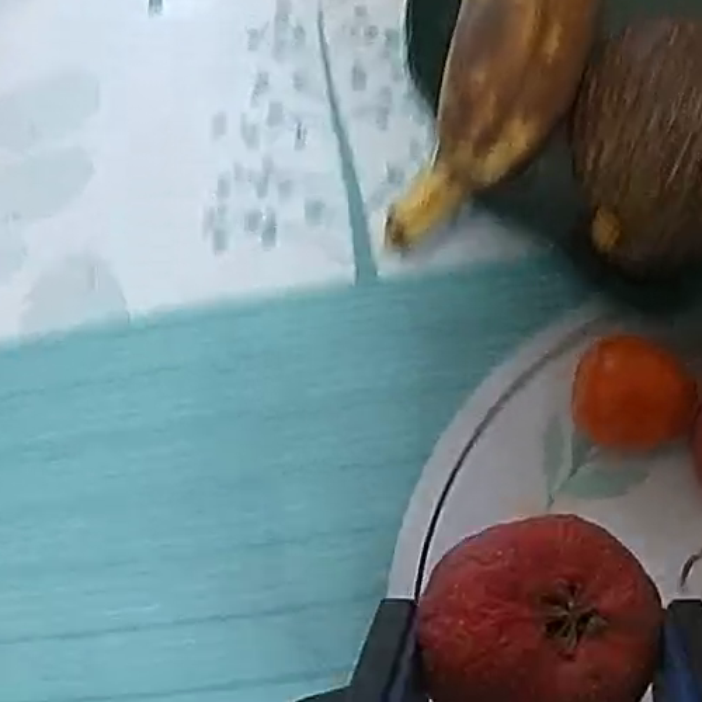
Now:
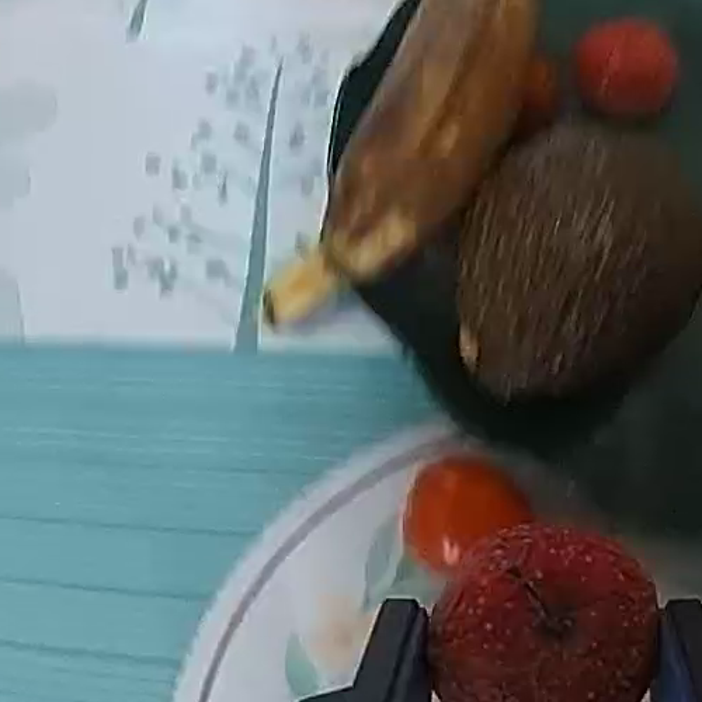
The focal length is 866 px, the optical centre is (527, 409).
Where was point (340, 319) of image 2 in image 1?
[462, 231]
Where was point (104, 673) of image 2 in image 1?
[305, 623]
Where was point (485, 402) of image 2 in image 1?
[627, 279]
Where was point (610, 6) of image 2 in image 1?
out of view
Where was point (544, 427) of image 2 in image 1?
[682, 295]
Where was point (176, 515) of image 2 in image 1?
[341, 452]
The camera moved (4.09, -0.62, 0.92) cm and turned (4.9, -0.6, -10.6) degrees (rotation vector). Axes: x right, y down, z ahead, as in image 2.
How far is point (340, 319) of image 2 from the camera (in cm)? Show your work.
Same point in image 1: (462, 231)
Lens distortion: small
Without the rotation = (462, 231) rotated by (-4.9, 0.6, 10.6) degrees = (498, 299)
Parallax in x = 498 - 340 = 158 px
Pixels from centre = 498 - 527 = -29 px
Depth = (focal length × move right - pixels from centre × move ahead) / parallax = (866 × 4.09 - (-29) × 0.92) / 158 = (3541.94 - (-26.68)) / 158 = 3568.62 / 158 = 22.6 cm
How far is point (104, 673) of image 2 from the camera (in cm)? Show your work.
Same point in image 1: (305, 623)
Lens distortion: too large to triangulate
Estimated depth ≈ 18.3 cm
